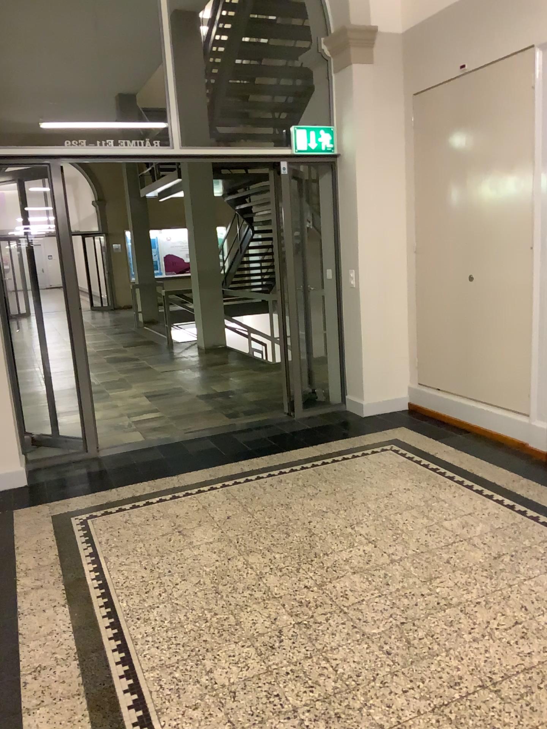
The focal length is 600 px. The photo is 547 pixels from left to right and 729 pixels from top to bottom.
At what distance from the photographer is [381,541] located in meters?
2.94

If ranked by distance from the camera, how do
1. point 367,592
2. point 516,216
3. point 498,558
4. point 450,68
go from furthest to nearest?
1. point 450,68
2. point 516,216
3. point 498,558
4. point 367,592

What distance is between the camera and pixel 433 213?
15.3 ft

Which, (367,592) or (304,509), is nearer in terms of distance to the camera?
(367,592)

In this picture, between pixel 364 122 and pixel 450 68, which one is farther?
pixel 364 122

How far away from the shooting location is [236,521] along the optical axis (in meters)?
3.27

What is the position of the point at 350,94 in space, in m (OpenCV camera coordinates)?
(0.61, -2.03, 4.68)

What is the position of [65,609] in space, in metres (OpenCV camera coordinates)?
(-0.87, 1.06, 2.53)

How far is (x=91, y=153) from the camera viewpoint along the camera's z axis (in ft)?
13.6

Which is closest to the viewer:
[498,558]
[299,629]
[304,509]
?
[299,629]

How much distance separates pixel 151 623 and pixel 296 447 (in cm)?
208

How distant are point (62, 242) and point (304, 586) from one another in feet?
9.51

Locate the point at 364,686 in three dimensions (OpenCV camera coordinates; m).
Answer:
(0.31, 1.10, 2.01)

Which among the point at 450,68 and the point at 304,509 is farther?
the point at 450,68

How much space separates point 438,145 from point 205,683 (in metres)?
3.90

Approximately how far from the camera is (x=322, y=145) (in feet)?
15.8

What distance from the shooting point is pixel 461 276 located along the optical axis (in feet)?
14.5

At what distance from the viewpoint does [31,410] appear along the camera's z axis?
4492mm

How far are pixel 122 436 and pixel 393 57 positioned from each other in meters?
3.62

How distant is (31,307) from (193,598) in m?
2.56

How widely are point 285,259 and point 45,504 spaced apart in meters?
2.57

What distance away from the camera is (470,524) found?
3.05 m

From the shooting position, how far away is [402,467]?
153 inches
